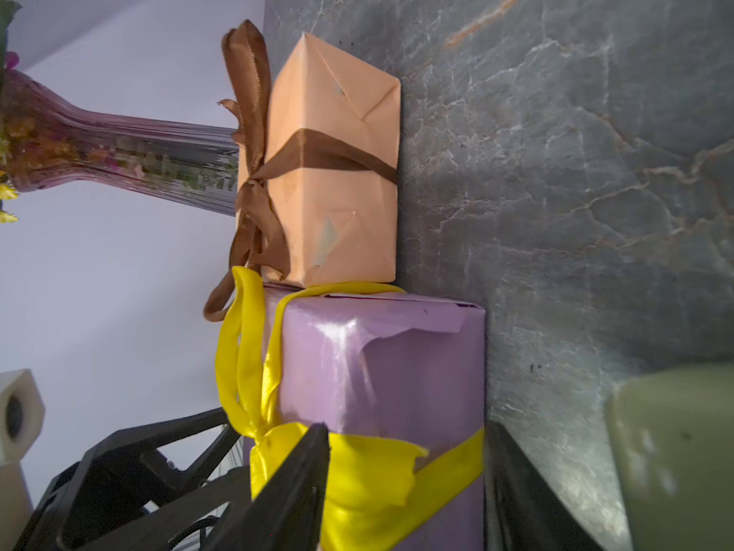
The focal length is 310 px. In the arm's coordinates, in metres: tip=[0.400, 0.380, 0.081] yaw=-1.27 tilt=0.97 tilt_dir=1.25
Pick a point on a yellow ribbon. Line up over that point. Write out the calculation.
Yellow ribbon: pixel (387, 509)
Spot straight below the gripper: (517, 395)
Gap right in the picture: about -0.005 m
Gap up in the picture: about -0.020 m
Picture right, in the arm's axes = (cos(yaw), sin(yaw)) = (cos(-1.27), sin(-1.27)) = (0.296, -0.955)
Picture up, in the arm's axes = (-sin(yaw), cos(yaw)) = (0.955, 0.296)
Move = gap right * picture right + gap up * picture up = -0.005 * (0.296, -0.955) + (-0.020) * (0.955, 0.296) = (-0.021, -0.001) m
Goal = tip + move = (0.400, 0.380) + (-0.021, -0.001) = (0.379, 0.379) m
Length of the move = sqrt((-0.021)^2 + (-0.001)^2) = 0.021 m
Lined up before moving (within 0.02 m)? 0.021 >= 0.02, so no
